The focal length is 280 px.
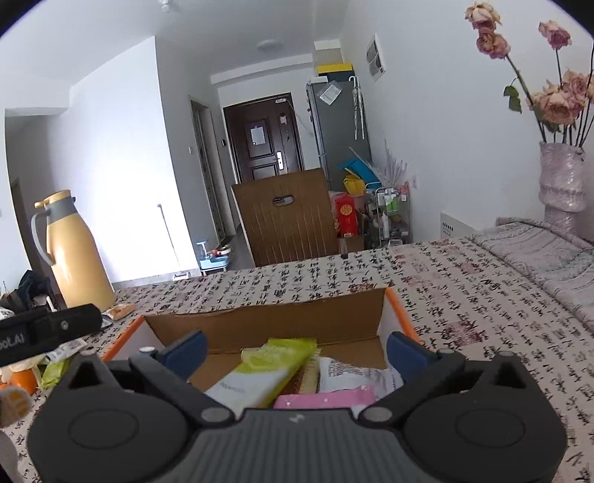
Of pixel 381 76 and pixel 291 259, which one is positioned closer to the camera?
pixel 291 259

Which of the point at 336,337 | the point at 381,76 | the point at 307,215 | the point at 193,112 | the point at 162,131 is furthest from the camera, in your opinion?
the point at 193,112

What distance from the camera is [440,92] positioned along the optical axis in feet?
3.245

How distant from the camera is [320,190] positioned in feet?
3.648

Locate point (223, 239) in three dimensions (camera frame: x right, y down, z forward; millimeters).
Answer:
(-1000, -393, 3598)

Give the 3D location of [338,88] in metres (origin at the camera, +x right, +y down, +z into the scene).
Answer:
(0.420, -1.875, 2.415)

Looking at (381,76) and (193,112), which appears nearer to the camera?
(381,76)

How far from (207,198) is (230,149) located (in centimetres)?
153.0

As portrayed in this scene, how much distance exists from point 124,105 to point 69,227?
8.371 ft

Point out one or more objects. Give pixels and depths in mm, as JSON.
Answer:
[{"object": "pink packet", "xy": [327, 401], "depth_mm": 183}, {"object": "white packet", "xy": [353, 372], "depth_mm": 224}, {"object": "green-and-white packet", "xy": [267, 368], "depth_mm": 227}]

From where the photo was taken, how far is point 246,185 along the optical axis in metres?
1.065

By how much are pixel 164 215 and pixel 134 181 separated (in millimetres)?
507

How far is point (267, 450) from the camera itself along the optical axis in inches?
1.71

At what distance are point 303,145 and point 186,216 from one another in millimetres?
2521

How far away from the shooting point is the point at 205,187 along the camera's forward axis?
10.396 ft

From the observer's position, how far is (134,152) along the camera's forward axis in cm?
223.5

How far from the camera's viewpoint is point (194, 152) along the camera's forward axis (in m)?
2.910

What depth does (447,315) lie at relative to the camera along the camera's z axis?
12.96 inches
